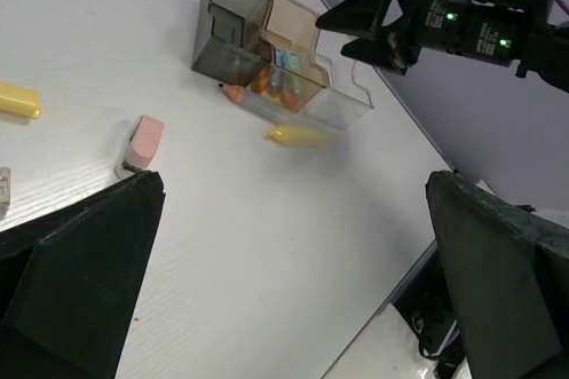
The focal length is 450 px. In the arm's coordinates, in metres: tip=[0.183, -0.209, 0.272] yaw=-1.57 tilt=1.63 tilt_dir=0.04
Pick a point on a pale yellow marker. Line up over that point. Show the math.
Pale yellow marker: at (6, 97)
Going straight down, the gripper lands at: (85, 368)
Offset right in the image ≈ -0.130 m
Offset up in the image ≈ 0.181 m
Image right, in the arm's axes = (cos(yaw), sin(yaw)) = (cos(-1.57), sin(-1.57)) = (0.001, -1.000)
Image up, in the arm's axes = (-sin(yaw), cos(yaw)) = (1.000, 0.001)
Move = offset right · image right + offset up · image up = -0.130 · (0.001, -1.000) + 0.181 · (1.000, 0.001) = (0.181, 0.130) m
New position = tip + move = (0.183, -0.209) + (0.181, 0.130) = (0.364, -0.079) m
Distance to move = √(0.181² + 0.130²) = 0.223 m
Lined up to begin with (within 0.02 m)? 0.223 ≥ 0.02, so no
